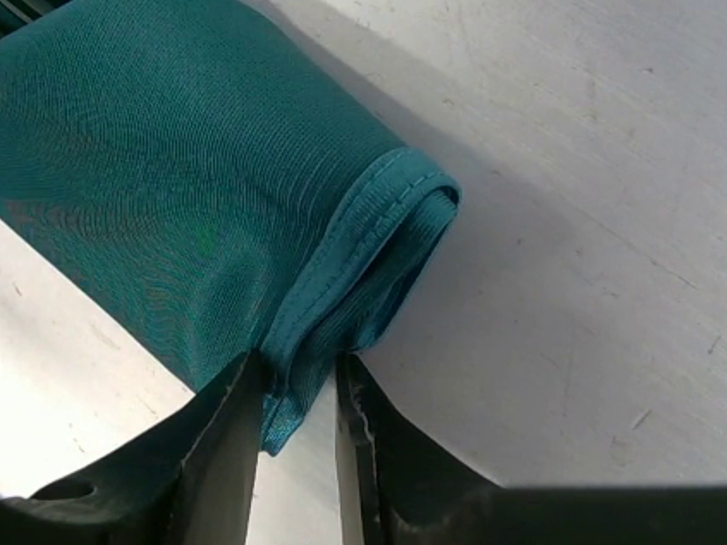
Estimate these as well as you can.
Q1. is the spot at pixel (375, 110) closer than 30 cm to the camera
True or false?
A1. True.

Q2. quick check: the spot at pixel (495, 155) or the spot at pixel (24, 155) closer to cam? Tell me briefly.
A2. The spot at pixel (495, 155) is in front.

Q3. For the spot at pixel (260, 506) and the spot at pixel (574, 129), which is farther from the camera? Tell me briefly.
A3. That would be the spot at pixel (260, 506).

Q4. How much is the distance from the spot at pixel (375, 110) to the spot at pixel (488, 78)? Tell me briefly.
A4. I get 2.2 cm.

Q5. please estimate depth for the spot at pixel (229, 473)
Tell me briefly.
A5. 10.7 cm.

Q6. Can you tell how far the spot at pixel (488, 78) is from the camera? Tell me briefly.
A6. The spot at pixel (488, 78) sits about 11.2 cm away.

